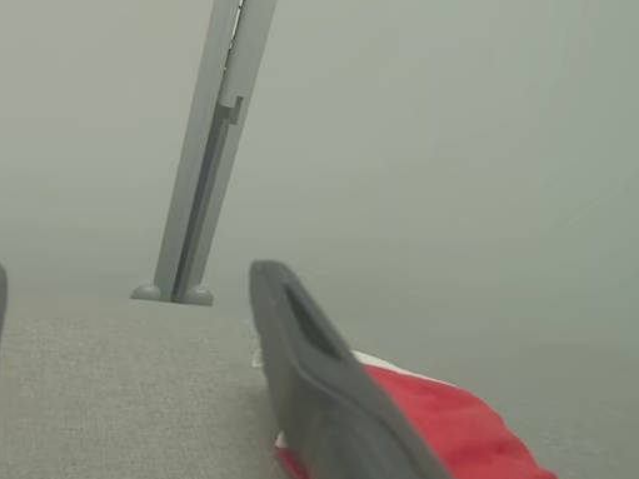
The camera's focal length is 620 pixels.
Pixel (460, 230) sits 37 inches from the camera.
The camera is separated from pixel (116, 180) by 27 inches.
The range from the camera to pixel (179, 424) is 14 inches.
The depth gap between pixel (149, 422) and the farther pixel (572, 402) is 8 inches.
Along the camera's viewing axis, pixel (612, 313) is 43 inches out.
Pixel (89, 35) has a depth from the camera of 24 inches.
